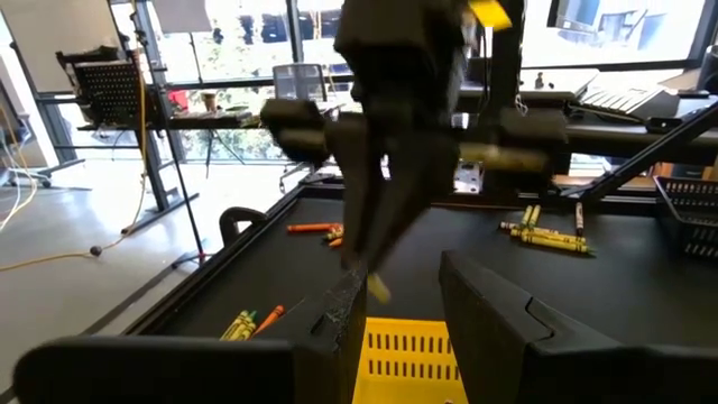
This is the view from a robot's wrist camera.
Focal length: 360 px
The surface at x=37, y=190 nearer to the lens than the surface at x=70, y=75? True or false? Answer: false
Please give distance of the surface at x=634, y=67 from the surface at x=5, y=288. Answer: approximately 14.7ft
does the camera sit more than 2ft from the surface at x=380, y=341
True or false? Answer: false
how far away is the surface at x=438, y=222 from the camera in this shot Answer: approximately 1.9ft
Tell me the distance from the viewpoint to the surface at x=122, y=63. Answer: approximately 6.2ft
